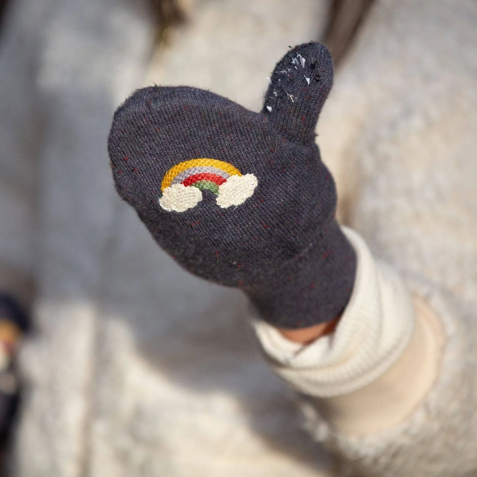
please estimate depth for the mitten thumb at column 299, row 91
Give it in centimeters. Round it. 50 cm
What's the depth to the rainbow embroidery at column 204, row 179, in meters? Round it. 0.49 m
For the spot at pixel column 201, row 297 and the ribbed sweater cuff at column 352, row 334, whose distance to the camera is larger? The spot at pixel column 201, row 297
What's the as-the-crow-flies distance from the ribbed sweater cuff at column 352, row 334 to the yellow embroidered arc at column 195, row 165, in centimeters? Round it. 16 cm
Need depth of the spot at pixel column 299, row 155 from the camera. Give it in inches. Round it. 20 in
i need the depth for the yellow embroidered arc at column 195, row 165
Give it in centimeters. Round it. 49 cm
